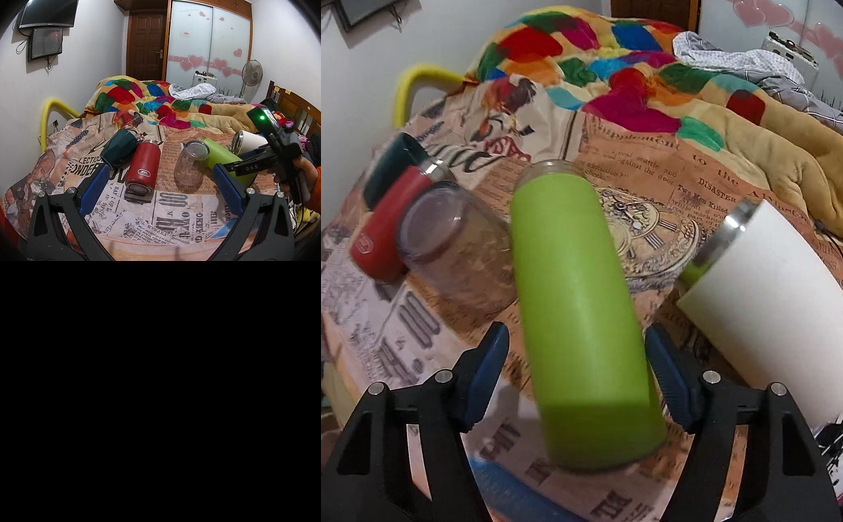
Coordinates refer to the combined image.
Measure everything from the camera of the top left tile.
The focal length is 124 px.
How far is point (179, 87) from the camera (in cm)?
101.9
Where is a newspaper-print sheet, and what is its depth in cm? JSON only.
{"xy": [181, 225], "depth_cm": 17.7}
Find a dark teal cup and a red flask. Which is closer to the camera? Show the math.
Dark teal cup: pixel (118, 148), depth ~ 26.6 cm
Red flask: pixel (144, 164), depth ~ 23.1 cm
Compare the depths: 23.1 < 26.6
Closer to the camera: red flask
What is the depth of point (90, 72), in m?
1.431
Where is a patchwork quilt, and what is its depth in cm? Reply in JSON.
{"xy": [140, 96], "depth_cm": 81.8}
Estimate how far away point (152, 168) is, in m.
0.234
